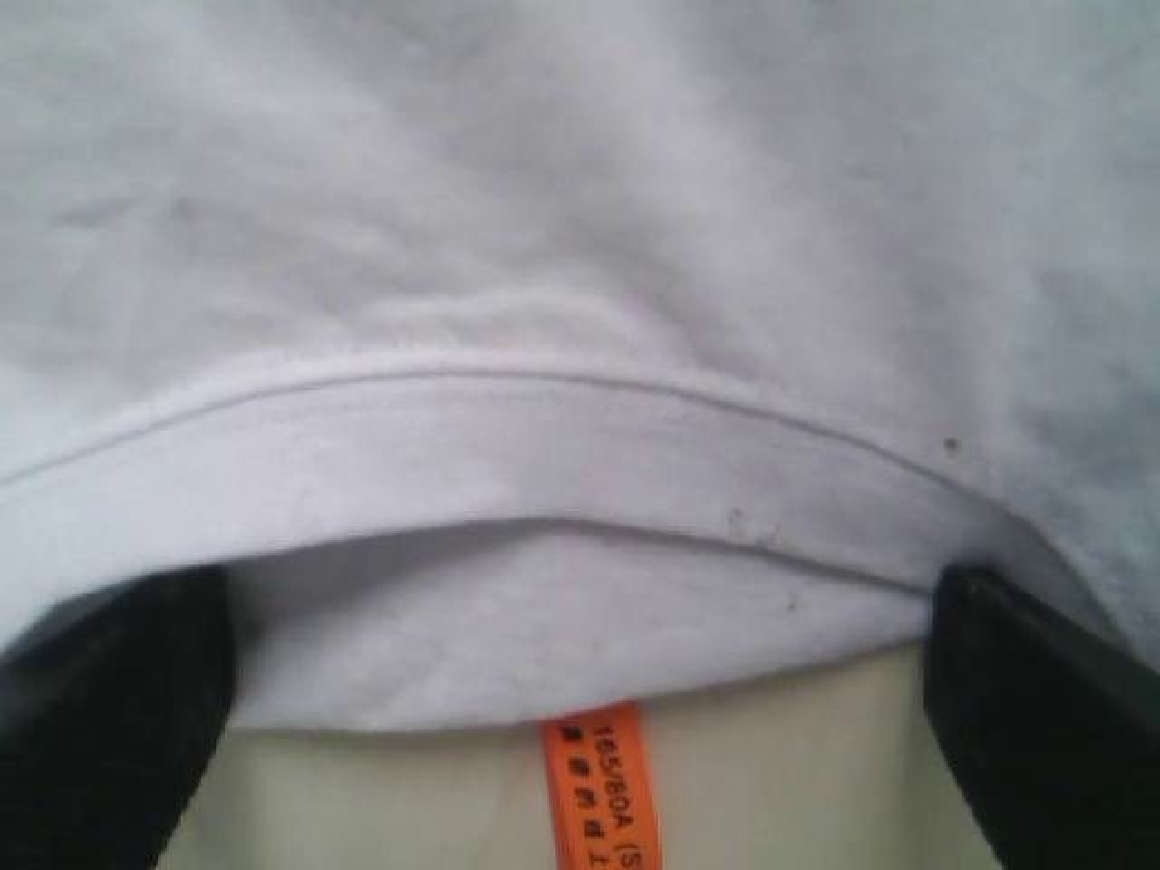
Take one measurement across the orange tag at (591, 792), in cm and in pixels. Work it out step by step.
Actual size ~ 1.3 cm
Opposite edges: (552, 797), (649, 785)
Size in pixels = sqrt((649 - 552)**2 + (797 - 785)**2) = 98 px
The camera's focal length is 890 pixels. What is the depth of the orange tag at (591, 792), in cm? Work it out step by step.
Depth = focal length * actual size / size in pixels = 890 * 1.3 / 98 = 11.8 cm
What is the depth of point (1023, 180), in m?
0.10
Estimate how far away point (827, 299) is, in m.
0.11
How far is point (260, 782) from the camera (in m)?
0.12
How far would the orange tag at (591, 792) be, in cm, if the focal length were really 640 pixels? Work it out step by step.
Depth = focal length * actual size / size in pixels = 640 * 1.3 / 98 = 8.5 cm
